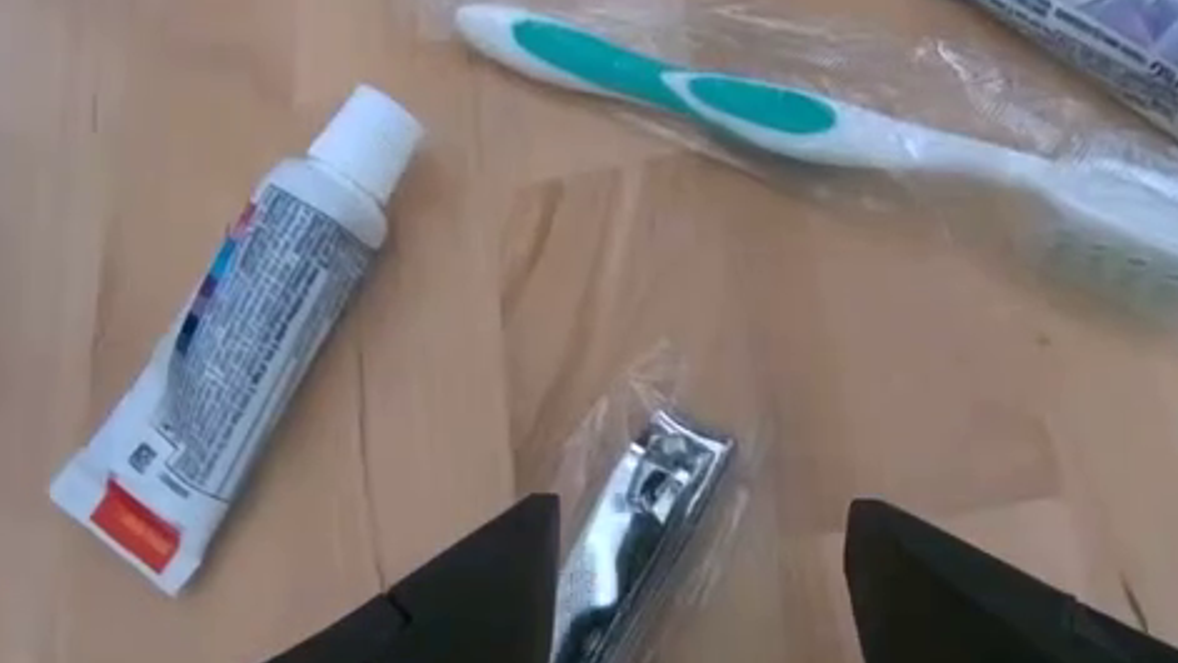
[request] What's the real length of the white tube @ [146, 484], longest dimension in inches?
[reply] 3.9 inches.
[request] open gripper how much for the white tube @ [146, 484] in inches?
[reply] 1.0 inches.
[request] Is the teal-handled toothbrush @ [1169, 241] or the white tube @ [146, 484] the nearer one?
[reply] The teal-handled toothbrush.
